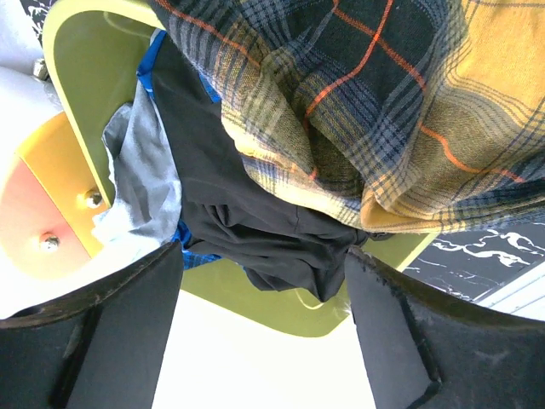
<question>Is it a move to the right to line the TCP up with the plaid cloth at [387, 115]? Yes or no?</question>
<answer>Yes</answer>
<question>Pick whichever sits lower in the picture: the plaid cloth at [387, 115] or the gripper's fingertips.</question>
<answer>The gripper's fingertips</answer>
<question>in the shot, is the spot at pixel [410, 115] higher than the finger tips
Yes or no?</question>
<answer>Yes</answer>
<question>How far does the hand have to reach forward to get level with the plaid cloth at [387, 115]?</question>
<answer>1.0 centimeters</answer>
